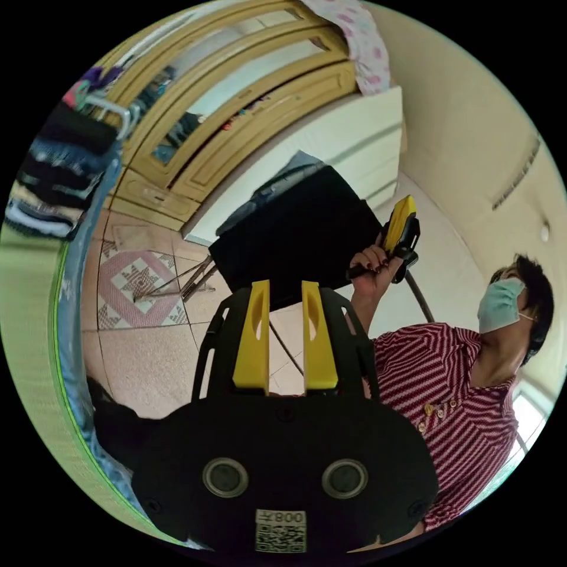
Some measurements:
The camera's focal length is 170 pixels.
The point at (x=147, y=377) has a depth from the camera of 0.69 m.
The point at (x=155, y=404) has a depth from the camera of 0.62 m.
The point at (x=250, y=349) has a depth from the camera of 0.07 m.
